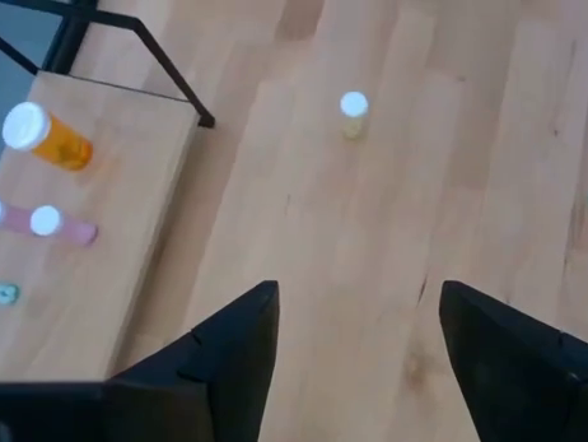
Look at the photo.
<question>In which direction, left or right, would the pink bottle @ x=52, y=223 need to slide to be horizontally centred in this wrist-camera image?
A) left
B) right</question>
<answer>B) right</answer>
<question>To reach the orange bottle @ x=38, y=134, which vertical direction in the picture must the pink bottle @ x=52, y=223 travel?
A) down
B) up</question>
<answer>B) up</answer>
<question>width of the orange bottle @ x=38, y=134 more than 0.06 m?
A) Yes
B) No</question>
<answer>B) No</answer>
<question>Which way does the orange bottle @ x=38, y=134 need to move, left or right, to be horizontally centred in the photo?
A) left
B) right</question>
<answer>B) right</answer>
